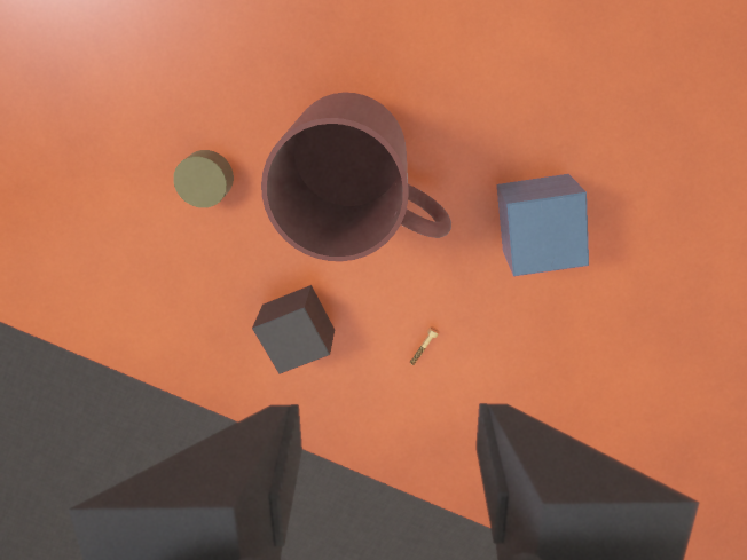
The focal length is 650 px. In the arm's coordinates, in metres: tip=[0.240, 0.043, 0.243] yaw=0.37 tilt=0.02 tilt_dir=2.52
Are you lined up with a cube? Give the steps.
Cube: pixel (543, 225)
Going straight down, the gripper lands at: (395, 161)
Offset right in the image ≈ 0.098 m
Offset up in the image ≈ -0.054 m
Image right, in the arm's axes = (cos(yaw), sin(yaw)) = (cos(0.37), sin(0.37)) = (0.932, 0.362)
Image up, in the arm's axes = (-sin(yaw), cos(yaw)) = (-0.362, 0.932)
Move = offset right · image right + offset up · image up = 0.098 · (0.932, 0.362) + (-0.054) · (-0.362, 0.932) = (0.111, -0.015) m
Target = tip + move = (0.240, 0.043) + (0.111, -0.015) = (0.351, 0.028) m
Distance to move = √(0.111² + (-0.015)²) = 0.112 m
Lined up (within 0.02 m)? 0.112 ≥ 0.02, so no
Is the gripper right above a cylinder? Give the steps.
Cylinder: pixel (203, 179)
Going straight down, the gripper lands at: (395, 161)
Offset right in the image ≈ -0.131 m
Offset up in the image ≈ -0.033 m
Image right, in the arm's axes = (cos(yaw), sin(yaw)) = (cos(0.37), sin(0.37)) = (0.932, 0.362)
Image up, in the arm's axes = (-sin(yaw), cos(yaw)) = (-0.362, 0.932)
Move = offset right · image right + offset up · image up = -0.131 · (0.932, 0.362) + (-0.033) · (-0.362, 0.932) = (-0.110, -0.078) m
Target = tip + move = (0.240, 0.043) + (-0.110, -0.078) = (0.130, -0.035) m
Distance to move = √((-0.110)² + (-0.078)²) = 0.135 m
Lined up (within 0.02 m)? 0.135 ≥ 0.02, so no
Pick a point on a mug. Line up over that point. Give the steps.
Mug: pixel (344, 181)
Going straight down, the gripper lands at: (395, 161)
Offset right in the image ≈ -0.036 m
Offset up in the image ≈ -0.038 m
Image right, in the arm's axes = (cos(yaw), sin(yaw)) = (cos(0.37), sin(0.37)) = (0.932, 0.362)
Image up, in the arm's axes = (-sin(yaw), cos(yaw)) = (-0.362, 0.932)
Move = offset right · image right + offset up · image up = -0.036 · (0.932, 0.362) + (-0.038) · (-0.362, 0.932) = (-0.020, -0.048) m
Target = tip + move = (0.240, 0.043) + (-0.020, -0.048) = (0.220, -0.005) m
Distance to move = √((-0.020)² + (-0.048)²) = 0.052 m
Lined up before moving (within 0.02 m)? 0.052 ≥ 0.02, so no
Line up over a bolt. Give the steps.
Bolt: pixel (431, 334)
Going straight down, the gripper lands at: (395, 161)
Offset right in the image ≈ 0.028 m
Offset up in the image ≈ -0.159 m
Image right, in the arm's axes = (cos(yaw), sin(yaw)) = (cos(0.37), sin(0.37)) = (0.932, 0.362)
Image up, in the arm's axes = (-sin(yaw), cos(yaw)) = (-0.362, 0.932)
Move = offset right · image right + offset up · image up = 0.028 · (0.932, 0.362) + (-0.159) · (-0.362, 0.932) = (0.084, -0.138) m
Target = tip + move = (0.240, 0.043) + (0.084, -0.138) = (0.324, -0.095) m
Distance to move = √(0.084² + (-0.138)²) = 0.162 m
Lined up before moving (within 0.02 m)? 0.162 ≥ 0.02, so no
